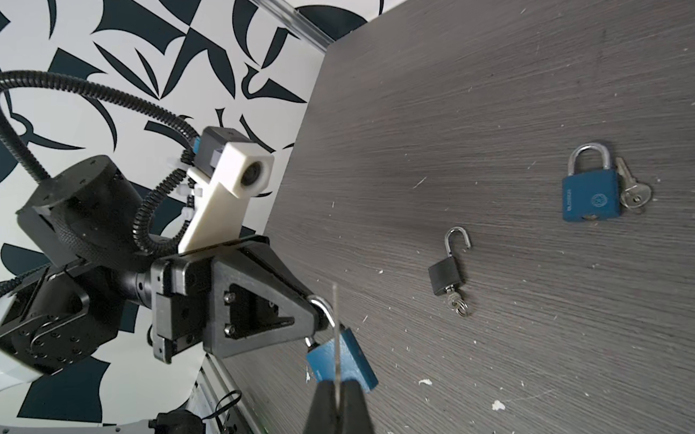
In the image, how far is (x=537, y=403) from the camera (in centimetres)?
28.7

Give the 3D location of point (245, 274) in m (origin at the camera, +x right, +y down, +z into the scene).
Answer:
(-0.068, 0.035, 0.238)

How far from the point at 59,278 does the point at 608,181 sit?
431mm

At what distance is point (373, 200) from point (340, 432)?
0.455 metres

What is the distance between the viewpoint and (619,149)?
0.966ft

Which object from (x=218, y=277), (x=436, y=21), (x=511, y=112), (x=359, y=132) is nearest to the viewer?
(x=218, y=277)

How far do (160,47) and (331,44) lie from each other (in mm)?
400

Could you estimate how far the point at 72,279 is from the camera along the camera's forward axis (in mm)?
278

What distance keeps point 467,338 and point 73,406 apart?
0.751 m

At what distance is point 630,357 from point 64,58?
34.43 inches

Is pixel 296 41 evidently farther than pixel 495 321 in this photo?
Yes

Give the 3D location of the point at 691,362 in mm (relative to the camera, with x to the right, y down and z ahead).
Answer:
(207, 81, 230)

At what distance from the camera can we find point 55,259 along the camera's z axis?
0.883 ft

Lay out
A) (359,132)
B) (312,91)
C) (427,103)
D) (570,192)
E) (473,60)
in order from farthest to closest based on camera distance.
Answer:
(312,91) → (359,132) → (427,103) → (473,60) → (570,192)

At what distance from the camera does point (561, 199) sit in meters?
0.318

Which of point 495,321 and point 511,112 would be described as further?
point 511,112

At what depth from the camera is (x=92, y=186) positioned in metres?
0.244

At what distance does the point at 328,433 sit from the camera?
0.075 m

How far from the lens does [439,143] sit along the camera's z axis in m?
0.456

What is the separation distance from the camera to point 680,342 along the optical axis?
0.236m

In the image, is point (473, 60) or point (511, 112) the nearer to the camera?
point (511, 112)

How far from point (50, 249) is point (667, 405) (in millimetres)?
423

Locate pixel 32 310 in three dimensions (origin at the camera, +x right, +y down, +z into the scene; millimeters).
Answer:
(-248, 68, 282)
